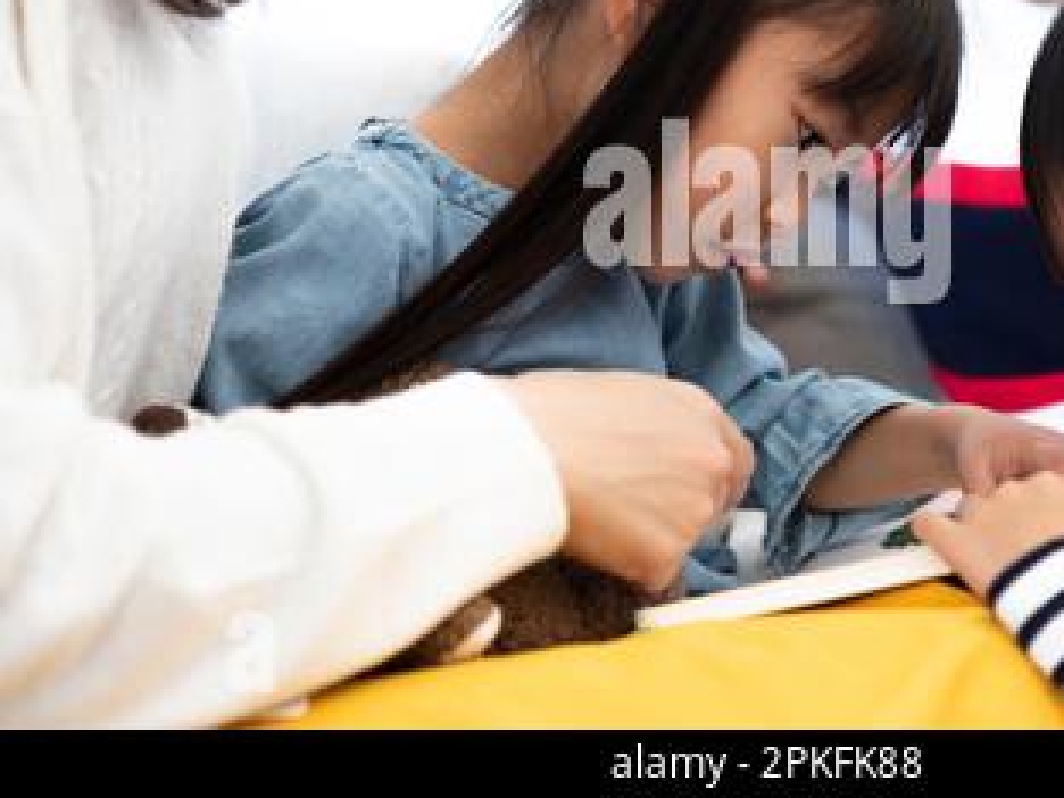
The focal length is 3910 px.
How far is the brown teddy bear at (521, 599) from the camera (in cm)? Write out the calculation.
Edges: (132, 416), (640, 613)
True size ≈ 18.5 cm
Apparent size = √((640 − 132)² + (613 − 416)²) = 545 px
Depth = focal length × true size ÷ apparent size = 3910 × 18.5 ÷ 545 = 132.7 cm
